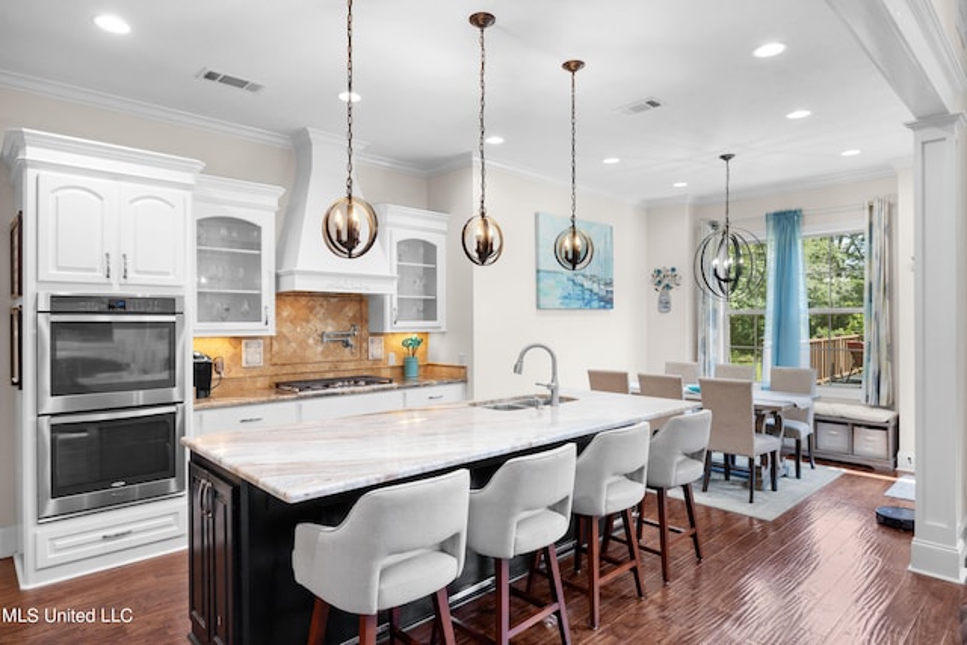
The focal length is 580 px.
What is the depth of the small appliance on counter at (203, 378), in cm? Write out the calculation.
Endpoints: (202, 353), (202, 398)
Actual span: about 31.7 cm
Span in the image = 398 - 353 = 45 px
Depth = focal length * actual span / span in the image = 580 * 31.7 / 45 = 408.6 cm
